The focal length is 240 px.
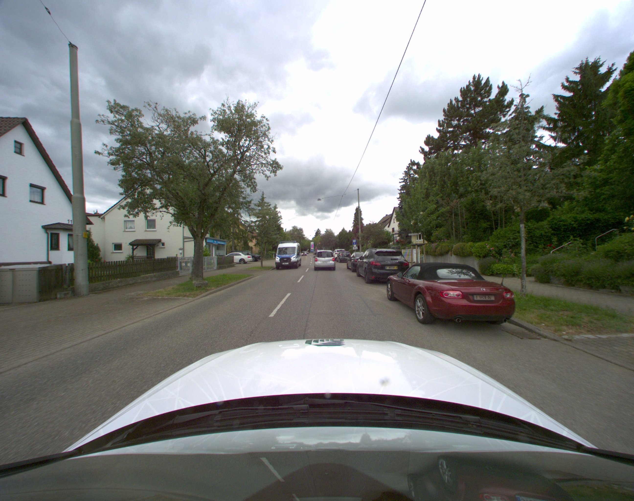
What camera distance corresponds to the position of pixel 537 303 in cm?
582

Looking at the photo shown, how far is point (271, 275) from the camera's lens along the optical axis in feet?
51.8

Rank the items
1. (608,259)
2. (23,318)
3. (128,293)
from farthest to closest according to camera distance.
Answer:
(128,293)
(608,259)
(23,318)

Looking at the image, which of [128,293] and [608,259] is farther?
[128,293]

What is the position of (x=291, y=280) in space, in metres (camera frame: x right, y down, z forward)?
(-1.57, 1.63, 12.33)

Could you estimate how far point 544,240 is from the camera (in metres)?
12.4

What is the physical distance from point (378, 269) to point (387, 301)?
10.7 ft

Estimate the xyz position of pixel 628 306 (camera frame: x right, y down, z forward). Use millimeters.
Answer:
(7114, 1317, 5506)

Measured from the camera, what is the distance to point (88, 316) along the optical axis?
604 cm

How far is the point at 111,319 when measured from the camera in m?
5.82

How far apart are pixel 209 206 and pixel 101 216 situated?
2588cm

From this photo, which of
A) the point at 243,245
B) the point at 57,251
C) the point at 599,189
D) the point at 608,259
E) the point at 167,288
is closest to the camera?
the point at 608,259

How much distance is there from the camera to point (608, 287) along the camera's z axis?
22.9 ft

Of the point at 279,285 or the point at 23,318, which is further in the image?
the point at 279,285

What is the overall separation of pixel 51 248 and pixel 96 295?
41.4 feet

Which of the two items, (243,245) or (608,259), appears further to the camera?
(243,245)

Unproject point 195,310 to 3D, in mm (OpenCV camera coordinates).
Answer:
(-3628, 1738, 6841)

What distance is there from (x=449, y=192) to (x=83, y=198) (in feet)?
71.4

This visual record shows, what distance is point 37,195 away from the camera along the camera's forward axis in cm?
1557

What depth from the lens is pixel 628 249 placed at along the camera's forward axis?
22.7ft

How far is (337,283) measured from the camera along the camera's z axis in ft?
35.1

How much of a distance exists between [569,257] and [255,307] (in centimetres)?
1097

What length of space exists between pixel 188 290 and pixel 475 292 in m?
9.62
